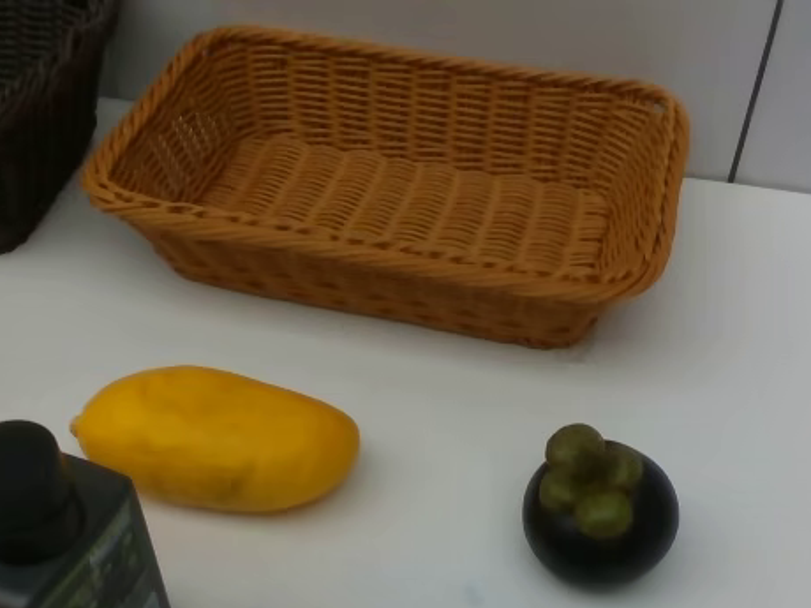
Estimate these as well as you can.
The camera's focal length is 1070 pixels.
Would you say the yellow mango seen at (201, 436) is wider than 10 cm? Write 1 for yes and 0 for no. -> 0
